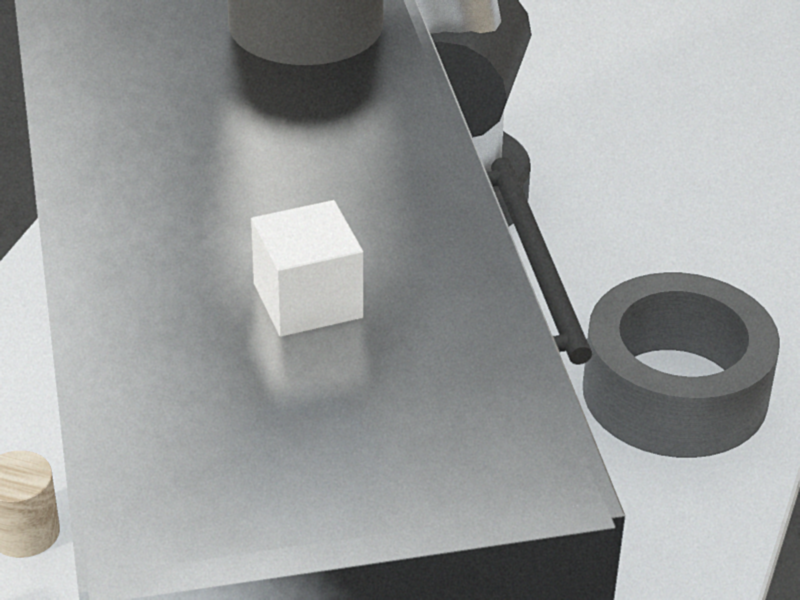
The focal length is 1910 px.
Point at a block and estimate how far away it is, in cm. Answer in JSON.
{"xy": [307, 268], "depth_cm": 74.5}
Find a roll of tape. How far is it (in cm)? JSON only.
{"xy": [677, 401], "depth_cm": 108.4}
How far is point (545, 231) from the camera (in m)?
1.272
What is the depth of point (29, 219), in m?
2.652
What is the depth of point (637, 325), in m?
1.161
